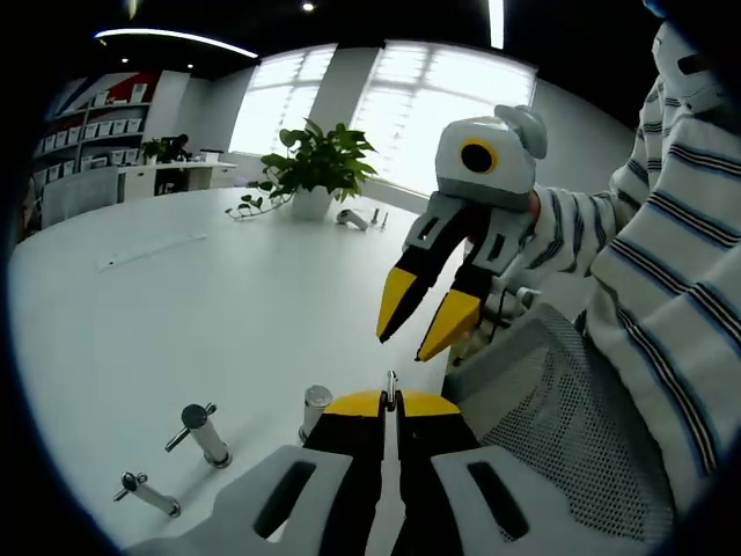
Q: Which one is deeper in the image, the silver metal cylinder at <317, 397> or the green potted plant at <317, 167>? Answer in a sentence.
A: The green potted plant, it's more distant.
